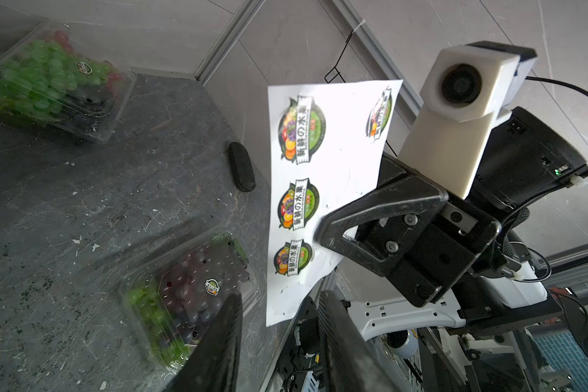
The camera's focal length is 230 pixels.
Prompt: How far must the arm move sideways so the gripper is aligned with the dark-fruit box located at (x=175, y=292) (centimeters)?
Response: 15.2 cm left.

Prompt: Which direction and how far sideways to align the fingertips with the small round sticker located at (x=211, y=285) (centimeters)?
Response: 10.9 cm left.

Prompt: How much approach distance remains between the fingertips and the small round sticker located at (x=211, y=285) (centimeters)?
Response: About 18.9 cm.

Prompt: How far does the camera sit from the dark-fruit box located at (x=175, y=292) (centimeters)?
Response: About 33.1 cm.

